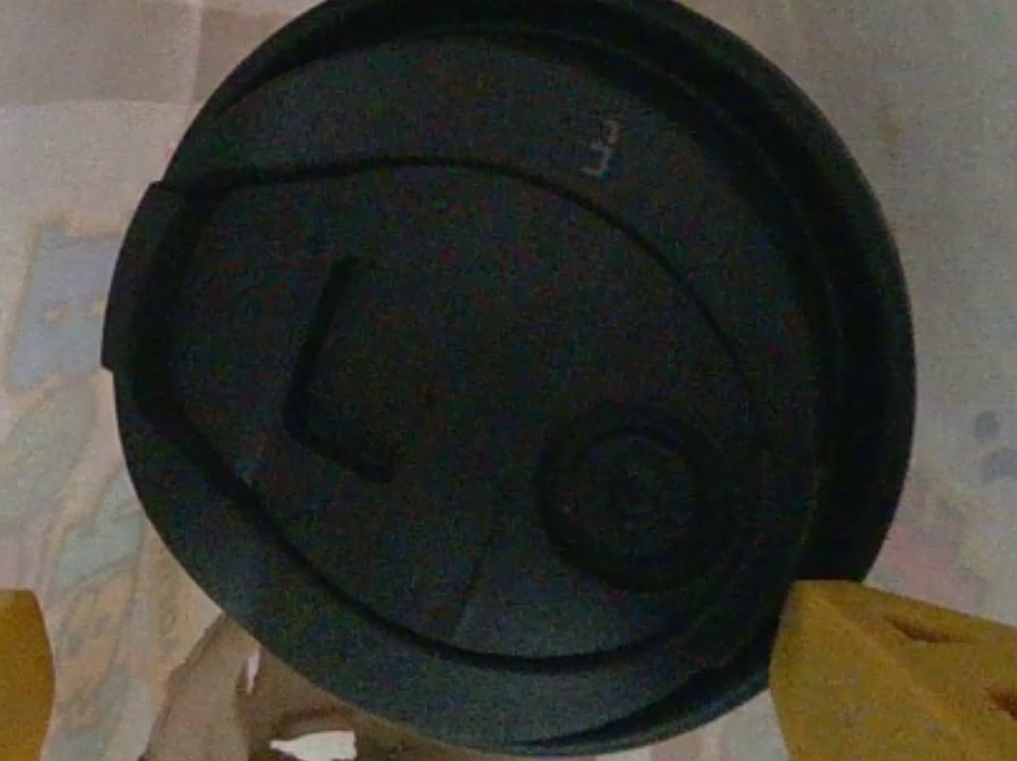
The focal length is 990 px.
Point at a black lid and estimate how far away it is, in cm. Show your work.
Location: (511, 345)
Edge pixels: (260, 638), (777, 73)
Size in the image = √((777 - 260)² + (638 - 73)²) = 766 px
True size ≈ 7.9 cm
Distance = focal length × true size / size in the image = 990 × 7.9 / 766 = 10.2 cm
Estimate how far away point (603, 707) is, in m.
0.097
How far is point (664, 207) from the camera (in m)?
0.094
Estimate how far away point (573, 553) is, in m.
0.098
